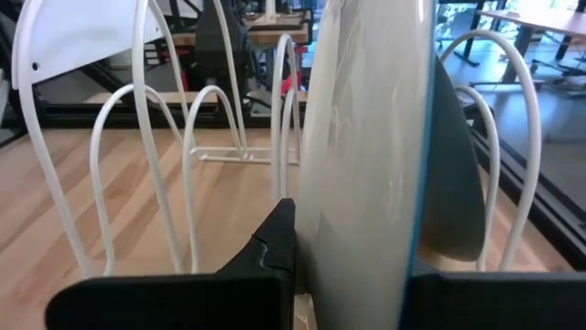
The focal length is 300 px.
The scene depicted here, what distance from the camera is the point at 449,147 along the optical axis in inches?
6.30

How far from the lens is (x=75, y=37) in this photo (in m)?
0.18

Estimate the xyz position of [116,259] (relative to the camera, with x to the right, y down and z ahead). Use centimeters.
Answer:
(-16.4, 9.1, 27.6)

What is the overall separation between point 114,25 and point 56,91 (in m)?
0.47

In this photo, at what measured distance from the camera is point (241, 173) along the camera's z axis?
0.39 metres

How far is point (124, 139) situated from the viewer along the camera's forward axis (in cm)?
47.9

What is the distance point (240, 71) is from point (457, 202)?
38.7 centimetres

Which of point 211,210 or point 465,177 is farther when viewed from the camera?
point 211,210

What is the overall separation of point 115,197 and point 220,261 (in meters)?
0.17

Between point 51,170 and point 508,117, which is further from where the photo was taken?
point 508,117

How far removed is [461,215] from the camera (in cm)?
17.2

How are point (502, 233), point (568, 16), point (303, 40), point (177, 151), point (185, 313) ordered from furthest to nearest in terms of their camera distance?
point (568, 16) → point (303, 40) → point (177, 151) → point (502, 233) → point (185, 313)

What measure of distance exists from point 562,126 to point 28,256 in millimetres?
3212

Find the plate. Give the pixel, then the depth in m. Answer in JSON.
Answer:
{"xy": [367, 157], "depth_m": 0.061}

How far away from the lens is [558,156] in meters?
1.98

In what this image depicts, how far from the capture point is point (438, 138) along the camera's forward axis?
0.16 meters

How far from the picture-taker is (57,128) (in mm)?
520

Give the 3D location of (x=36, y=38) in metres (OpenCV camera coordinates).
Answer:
(-0.136, -0.066, 0.156)
